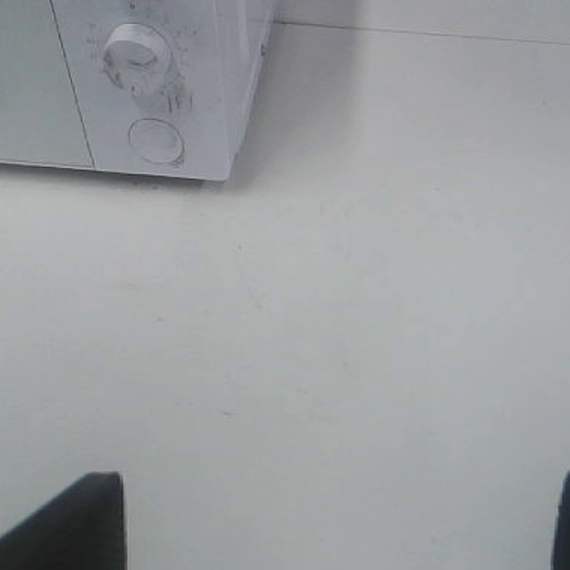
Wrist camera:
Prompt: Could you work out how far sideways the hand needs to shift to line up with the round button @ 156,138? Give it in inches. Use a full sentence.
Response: To line the gripper up with the round button @ 156,138, it needs to move 4.5 inches left.

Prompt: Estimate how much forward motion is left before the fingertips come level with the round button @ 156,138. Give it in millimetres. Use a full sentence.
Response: Only counting the approach direction, the round button @ 156,138 is forward of the fingertip plane by 406 millimetres.

